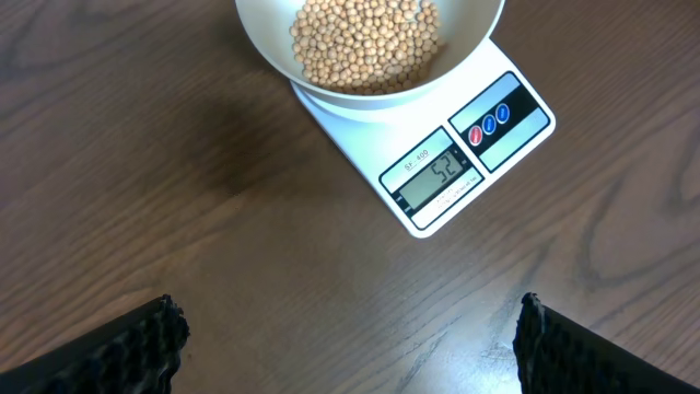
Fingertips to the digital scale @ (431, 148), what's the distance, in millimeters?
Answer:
214 millimeters
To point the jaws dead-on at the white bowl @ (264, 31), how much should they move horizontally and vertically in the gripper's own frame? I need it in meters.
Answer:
Left: 0.060 meters, up: 0.067 meters
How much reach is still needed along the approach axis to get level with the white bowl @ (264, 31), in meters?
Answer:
0.193 meters
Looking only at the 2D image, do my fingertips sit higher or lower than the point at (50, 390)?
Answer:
Higher
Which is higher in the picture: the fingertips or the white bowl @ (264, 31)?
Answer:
The white bowl @ (264, 31)
